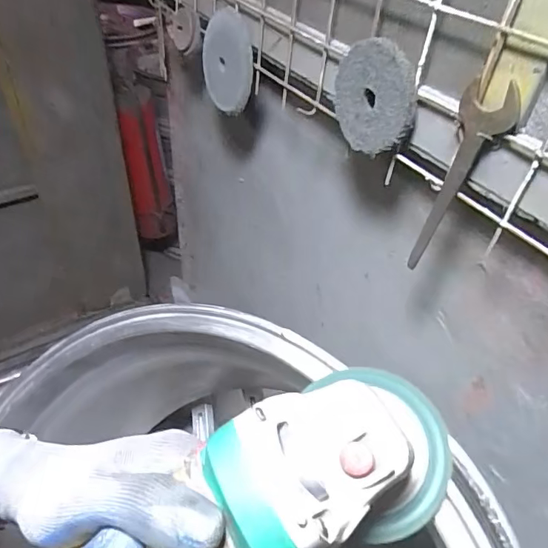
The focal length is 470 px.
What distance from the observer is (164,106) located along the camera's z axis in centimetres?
140.7

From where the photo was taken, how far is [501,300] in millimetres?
420

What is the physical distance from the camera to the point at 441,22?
337mm

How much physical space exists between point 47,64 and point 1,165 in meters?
0.27

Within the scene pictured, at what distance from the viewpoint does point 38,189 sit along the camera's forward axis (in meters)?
1.22

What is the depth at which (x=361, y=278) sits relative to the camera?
57.1 centimetres

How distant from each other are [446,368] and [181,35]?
51.0 cm

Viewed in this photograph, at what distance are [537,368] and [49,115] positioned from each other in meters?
1.14

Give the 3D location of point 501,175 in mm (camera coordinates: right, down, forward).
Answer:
(155, -67, 338)

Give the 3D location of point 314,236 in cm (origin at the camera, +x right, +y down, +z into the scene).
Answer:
(5.0, -4.7, 61.7)

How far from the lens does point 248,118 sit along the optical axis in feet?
2.17

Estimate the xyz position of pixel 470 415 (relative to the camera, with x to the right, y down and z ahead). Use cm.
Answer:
(19.7, 14.3, 48.5)

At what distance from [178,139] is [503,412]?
0.65m

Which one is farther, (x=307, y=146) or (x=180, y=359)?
(x=307, y=146)

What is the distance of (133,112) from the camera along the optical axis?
1.26m

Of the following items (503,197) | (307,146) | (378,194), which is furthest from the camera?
(307,146)

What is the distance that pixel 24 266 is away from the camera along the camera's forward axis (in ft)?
4.28

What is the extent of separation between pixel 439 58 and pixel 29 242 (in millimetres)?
1233

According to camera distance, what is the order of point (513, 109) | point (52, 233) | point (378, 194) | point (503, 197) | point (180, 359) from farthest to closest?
point (52, 233), point (378, 194), point (180, 359), point (503, 197), point (513, 109)

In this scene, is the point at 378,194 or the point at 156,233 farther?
the point at 156,233

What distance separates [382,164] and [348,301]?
0.620 ft

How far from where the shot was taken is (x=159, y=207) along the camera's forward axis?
1476 mm

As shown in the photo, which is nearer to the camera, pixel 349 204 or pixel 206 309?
pixel 206 309
